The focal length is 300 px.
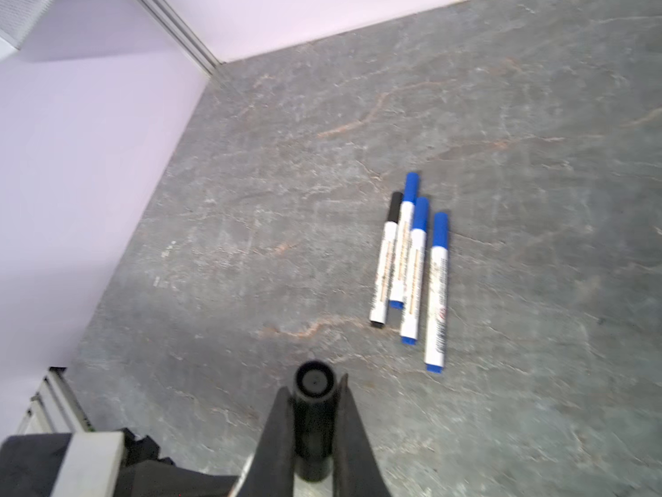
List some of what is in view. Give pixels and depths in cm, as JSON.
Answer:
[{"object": "short black plastic cap", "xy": [313, 425], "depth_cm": 8.7}]

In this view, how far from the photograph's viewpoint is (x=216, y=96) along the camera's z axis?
638 mm

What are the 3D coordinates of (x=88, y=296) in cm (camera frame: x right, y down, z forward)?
(-51.3, 9.5, 60.5)

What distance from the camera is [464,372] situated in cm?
26.1

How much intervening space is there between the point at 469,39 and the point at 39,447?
49.6 centimetres

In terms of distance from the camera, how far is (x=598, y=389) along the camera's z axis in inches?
8.76

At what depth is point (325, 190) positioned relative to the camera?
0.40m

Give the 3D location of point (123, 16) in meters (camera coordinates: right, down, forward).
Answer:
(-0.420, -0.438, 0.557)

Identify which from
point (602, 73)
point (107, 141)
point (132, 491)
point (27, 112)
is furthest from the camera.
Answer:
point (107, 141)

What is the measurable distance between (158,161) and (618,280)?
770 mm

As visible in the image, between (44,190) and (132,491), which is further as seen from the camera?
(44,190)

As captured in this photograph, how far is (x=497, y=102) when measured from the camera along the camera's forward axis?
1.062 feet

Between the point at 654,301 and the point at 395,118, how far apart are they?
0.925 feet

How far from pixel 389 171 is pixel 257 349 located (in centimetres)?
25.5

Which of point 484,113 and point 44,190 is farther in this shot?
point 44,190

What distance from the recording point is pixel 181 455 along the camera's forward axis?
36.7cm

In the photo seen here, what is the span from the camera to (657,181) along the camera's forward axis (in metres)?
0.24

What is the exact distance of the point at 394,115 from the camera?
1.254 ft
